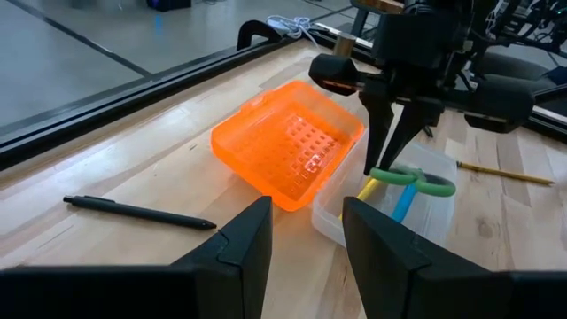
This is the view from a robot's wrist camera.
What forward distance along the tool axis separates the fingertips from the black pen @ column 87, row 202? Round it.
about 14 centimeters
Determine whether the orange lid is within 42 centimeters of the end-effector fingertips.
yep
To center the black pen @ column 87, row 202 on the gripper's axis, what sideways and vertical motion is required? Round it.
20 centimeters to the left, 7 centimeters down
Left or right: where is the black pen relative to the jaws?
left
